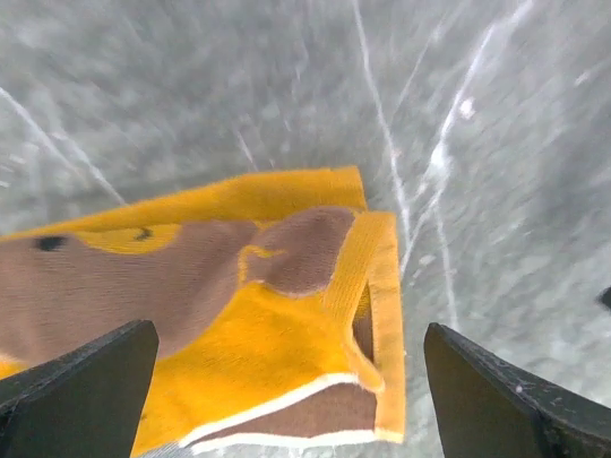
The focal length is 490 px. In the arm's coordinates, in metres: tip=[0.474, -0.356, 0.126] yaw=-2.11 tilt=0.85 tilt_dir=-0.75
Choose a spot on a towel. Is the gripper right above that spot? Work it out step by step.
Towel: pixel (248, 260)
Going straight down, the gripper lands at: (255, 301)
Offset right in the image ≈ -0.005 m
Offset up in the image ≈ 0.019 m
Image right, in the arm's axes = (cos(yaw), sin(yaw)) = (cos(-2.11), sin(-2.11)) = (-0.513, -0.858)
Image up, in the arm's axes = (-sin(yaw), cos(yaw)) = (0.858, -0.513)
Move = offset right * image right + offset up * image up = -0.005 * (-0.513, -0.858) + 0.019 * (0.858, -0.513) = (0.019, -0.005) m
Target = tip + move = (0.474, -0.356) + (0.019, -0.005) = (0.493, -0.361) m
Distance to move = sqrt(0.019^2 + (-0.005)^2) = 0.01965 m
Lined up (within 0.02 m)? 0.01965 < 0.02, so yes
